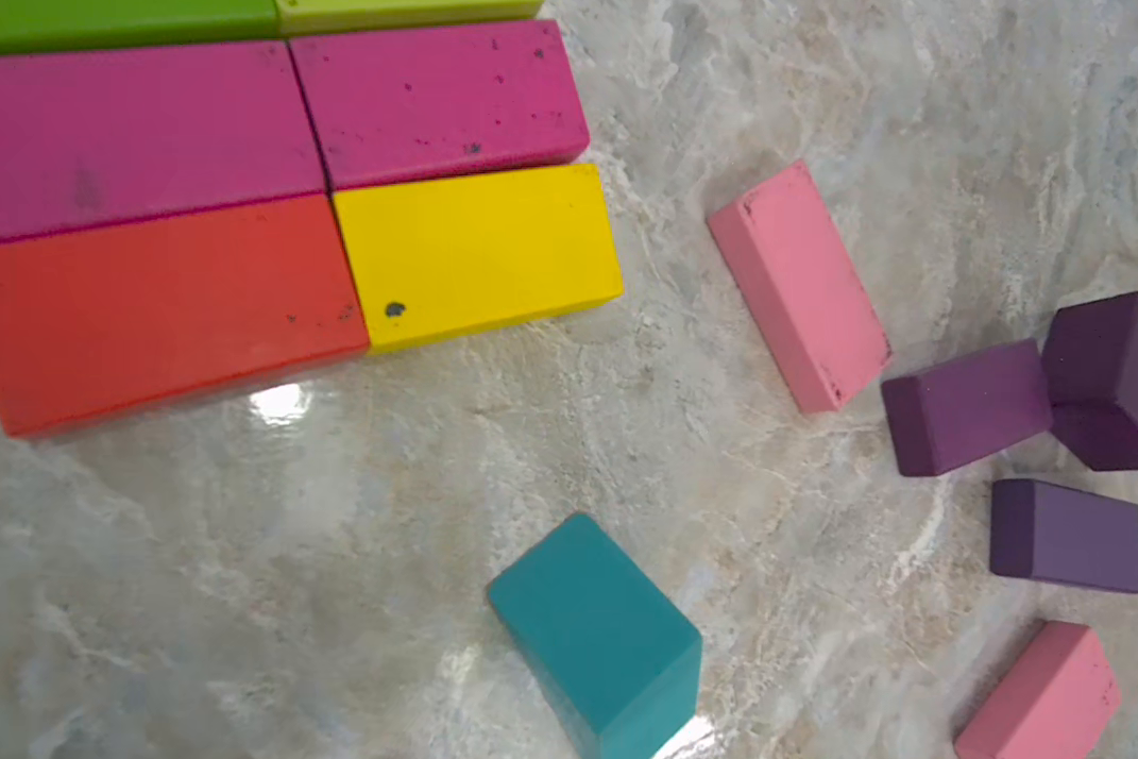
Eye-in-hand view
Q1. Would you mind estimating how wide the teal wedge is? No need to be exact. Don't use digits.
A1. three centimetres

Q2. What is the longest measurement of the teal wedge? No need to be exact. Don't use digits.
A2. five centimetres

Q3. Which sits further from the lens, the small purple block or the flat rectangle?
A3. the small purple block

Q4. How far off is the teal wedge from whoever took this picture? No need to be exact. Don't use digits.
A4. fifteen centimetres

